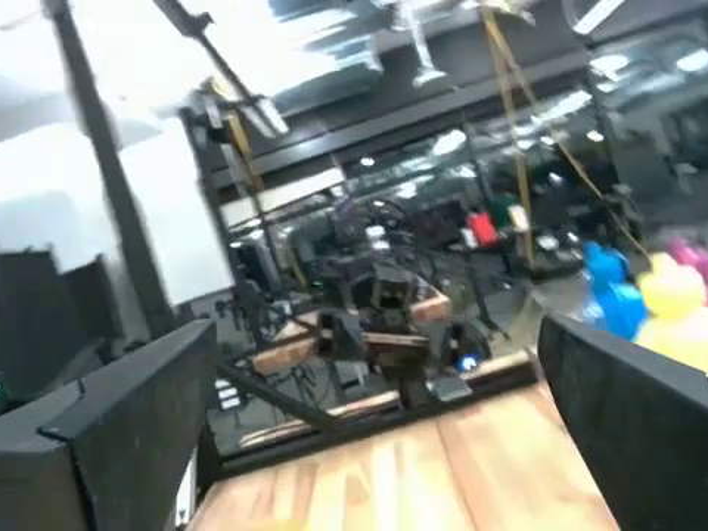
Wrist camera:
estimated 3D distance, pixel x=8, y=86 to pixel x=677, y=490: 12 ft
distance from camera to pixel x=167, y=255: 12 ft
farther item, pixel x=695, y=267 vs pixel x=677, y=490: pixel x=695, y=267
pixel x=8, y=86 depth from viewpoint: 10 ft
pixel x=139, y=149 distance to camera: 12 ft
